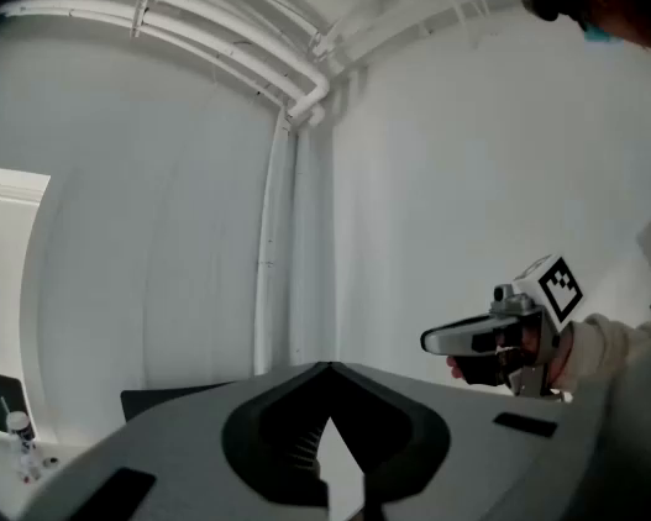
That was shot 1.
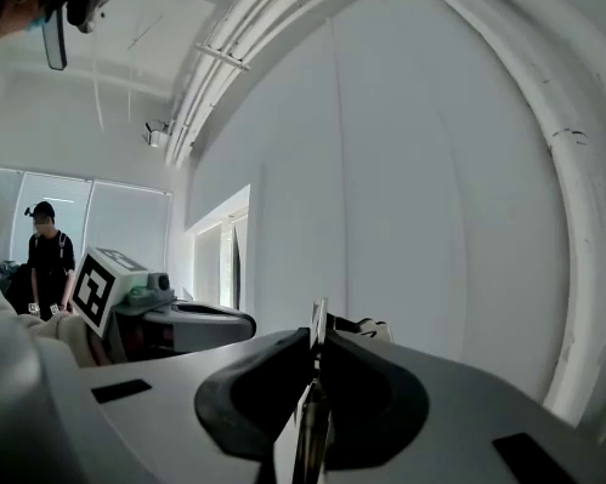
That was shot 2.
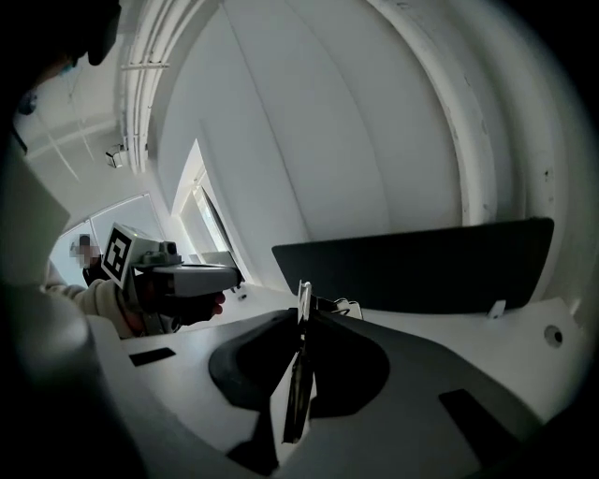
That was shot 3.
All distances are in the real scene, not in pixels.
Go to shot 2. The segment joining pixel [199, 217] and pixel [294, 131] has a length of 1.487 m.
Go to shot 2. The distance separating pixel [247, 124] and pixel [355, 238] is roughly 1.177 m.
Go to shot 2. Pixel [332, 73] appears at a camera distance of 0.583 m.
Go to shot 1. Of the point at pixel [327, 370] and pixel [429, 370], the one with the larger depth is pixel [429, 370].
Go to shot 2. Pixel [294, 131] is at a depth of 0.719 m.
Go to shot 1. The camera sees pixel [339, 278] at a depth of 1.165 m.
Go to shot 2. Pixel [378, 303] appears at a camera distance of 0.418 m.
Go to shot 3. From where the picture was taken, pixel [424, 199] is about 0.296 m away.
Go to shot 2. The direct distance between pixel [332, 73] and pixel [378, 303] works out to 0.861 m.
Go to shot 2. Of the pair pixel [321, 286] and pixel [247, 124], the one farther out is pixel [247, 124].
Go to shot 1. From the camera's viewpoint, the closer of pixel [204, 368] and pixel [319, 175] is pixel [204, 368].
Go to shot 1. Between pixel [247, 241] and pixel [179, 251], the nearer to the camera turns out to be pixel [179, 251].
